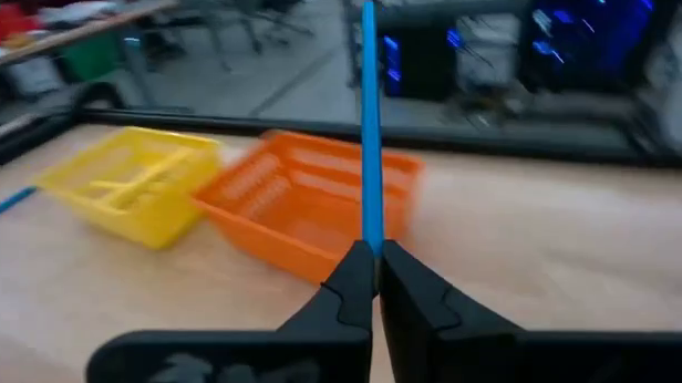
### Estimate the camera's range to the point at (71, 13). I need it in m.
Close to 2.21 m.

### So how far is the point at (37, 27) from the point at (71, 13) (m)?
They're about 0.26 m apart.

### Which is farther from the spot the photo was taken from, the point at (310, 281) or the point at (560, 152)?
The farther one is the point at (560, 152).

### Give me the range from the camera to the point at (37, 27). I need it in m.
2.02 m or so.

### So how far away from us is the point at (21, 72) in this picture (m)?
3.62 m, roughly.

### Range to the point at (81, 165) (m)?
It's roughly 0.37 m from the lens.

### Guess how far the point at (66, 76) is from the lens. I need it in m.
Looks like 3.94 m.

